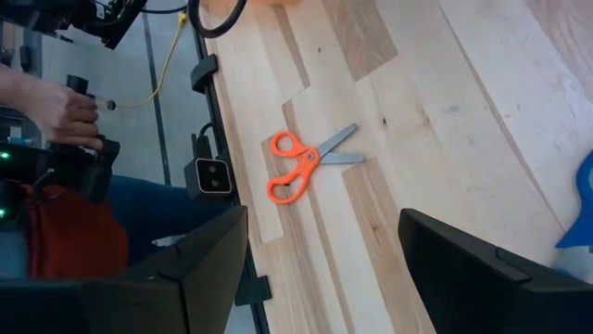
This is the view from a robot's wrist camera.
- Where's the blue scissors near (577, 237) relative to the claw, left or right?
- Right.
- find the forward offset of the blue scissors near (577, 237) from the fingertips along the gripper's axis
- 5.9 cm.
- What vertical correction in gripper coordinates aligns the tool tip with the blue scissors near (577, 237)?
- Down by 4.6 cm.
